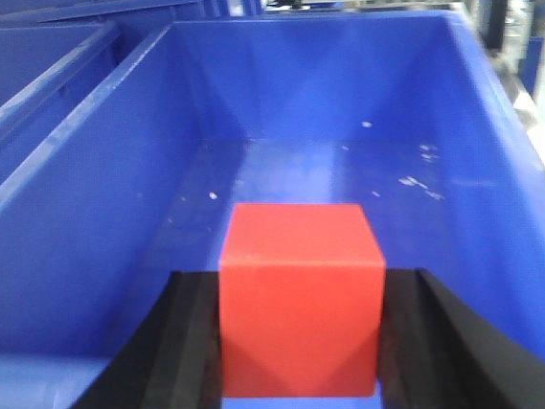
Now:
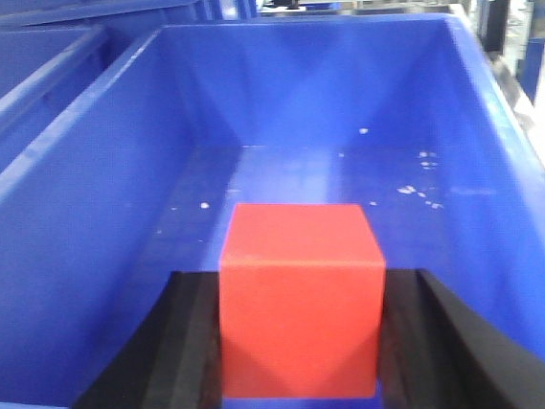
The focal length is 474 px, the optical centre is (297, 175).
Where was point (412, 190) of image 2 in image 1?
[413, 181]
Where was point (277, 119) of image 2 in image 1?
[282, 113]
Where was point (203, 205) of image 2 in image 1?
[211, 195]
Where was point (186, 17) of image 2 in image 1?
[195, 14]
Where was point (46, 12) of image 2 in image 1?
[60, 9]
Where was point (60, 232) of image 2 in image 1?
[79, 217]
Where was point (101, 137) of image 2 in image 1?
[115, 128]
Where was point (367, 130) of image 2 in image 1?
[370, 124]
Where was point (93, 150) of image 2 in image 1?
[108, 141]
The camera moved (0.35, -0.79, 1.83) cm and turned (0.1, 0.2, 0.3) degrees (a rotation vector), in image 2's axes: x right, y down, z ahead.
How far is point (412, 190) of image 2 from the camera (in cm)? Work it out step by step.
Match in image 1: (413, 181)
Lens distortion: small
With the camera's turn undone = (413, 181) rotated by (-0.1, -0.2, -0.3) degrees = (411, 181)
Shift in y = 181 - 190 = -9 px, too small to triangulate
Depth ~ 54.9 cm
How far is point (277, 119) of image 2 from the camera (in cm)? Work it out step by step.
Match in image 1: (282, 113)
Lens distortion: small
With the camera's turn undone = (282, 113) rotated by (-0.1, -0.2, -0.3) degrees = (280, 114)
Shift in y = 114 - 119 = -5 px, too small to triangulate
Depth ~ 62.0 cm
